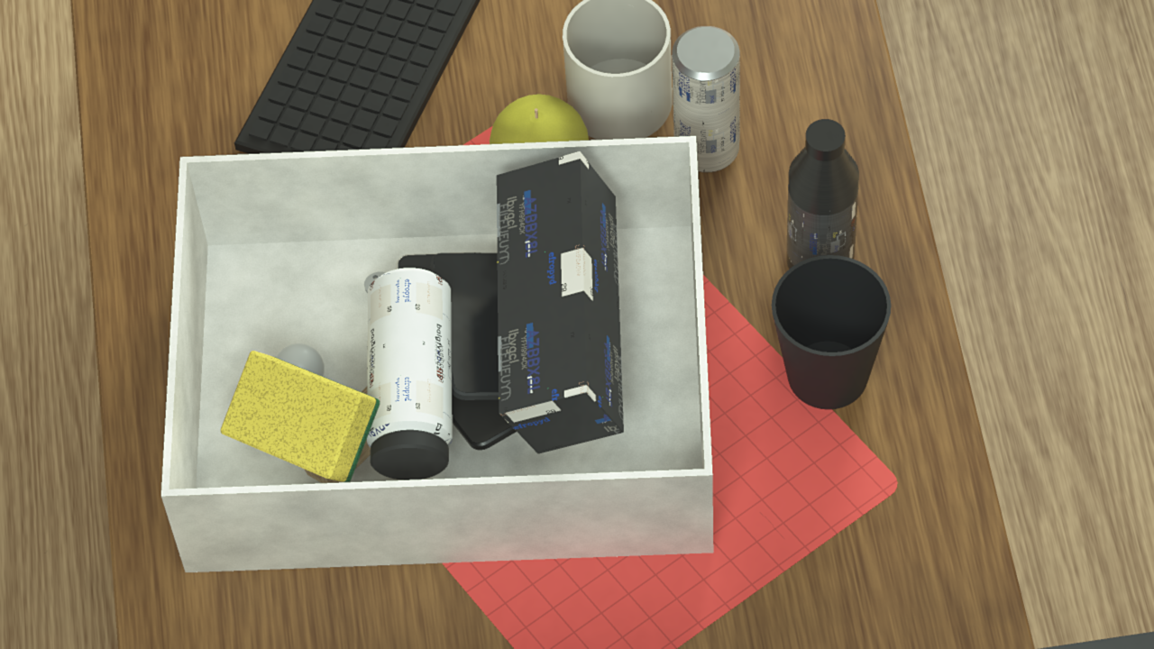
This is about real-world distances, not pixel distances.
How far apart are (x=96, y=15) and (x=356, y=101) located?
0.826 feet

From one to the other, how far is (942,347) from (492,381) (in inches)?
14.17

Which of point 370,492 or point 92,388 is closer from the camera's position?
point 370,492

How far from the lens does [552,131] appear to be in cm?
252.1

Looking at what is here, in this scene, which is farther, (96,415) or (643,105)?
(96,415)

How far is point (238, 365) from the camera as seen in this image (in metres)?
2.498

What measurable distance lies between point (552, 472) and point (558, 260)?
0.572ft

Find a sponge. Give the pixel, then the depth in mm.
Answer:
[300, 416], 2344 mm

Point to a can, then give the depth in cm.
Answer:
[707, 95], 248.6 cm

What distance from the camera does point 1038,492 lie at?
315.2cm

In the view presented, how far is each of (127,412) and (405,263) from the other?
249 millimetres

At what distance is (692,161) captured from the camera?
2441mm

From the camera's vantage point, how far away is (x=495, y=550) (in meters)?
2.386

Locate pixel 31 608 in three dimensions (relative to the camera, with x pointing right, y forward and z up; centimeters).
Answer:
(-53.8, 313.1, -28.0)

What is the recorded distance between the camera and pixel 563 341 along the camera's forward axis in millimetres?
2329

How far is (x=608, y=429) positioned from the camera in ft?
7.692

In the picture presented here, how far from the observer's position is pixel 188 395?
2.423 metres

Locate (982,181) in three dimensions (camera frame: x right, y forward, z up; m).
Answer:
(0.428, 3.352, 0.151)

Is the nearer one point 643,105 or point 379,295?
point 379,295
